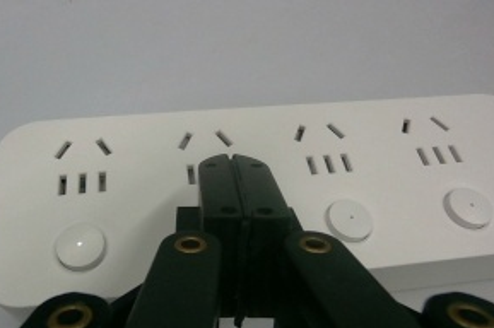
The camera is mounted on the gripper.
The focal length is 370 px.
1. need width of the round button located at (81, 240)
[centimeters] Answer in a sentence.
The physical width of the round button located at (81, 240) comes out to 1.5 centimeters.
